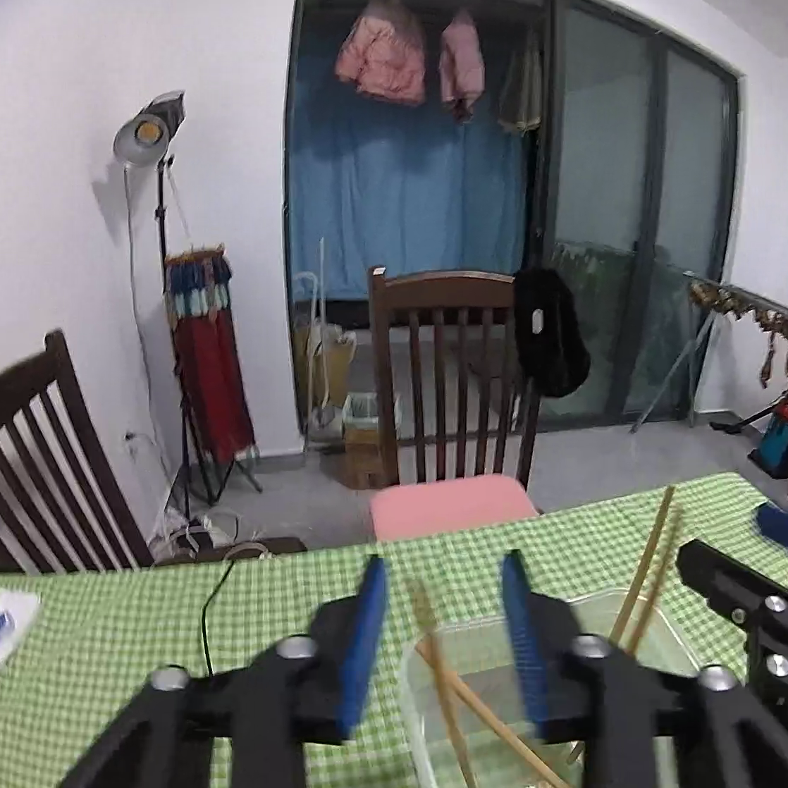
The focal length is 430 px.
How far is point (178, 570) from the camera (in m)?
0.419
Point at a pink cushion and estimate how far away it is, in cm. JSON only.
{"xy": [420, 509], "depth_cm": 94.0}
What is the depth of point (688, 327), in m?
2.178
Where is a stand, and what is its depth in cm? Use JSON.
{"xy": [208, 496], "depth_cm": 157.6}
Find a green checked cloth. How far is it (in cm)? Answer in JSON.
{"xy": [103, 630], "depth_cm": 32.8}
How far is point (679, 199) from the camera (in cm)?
171.9
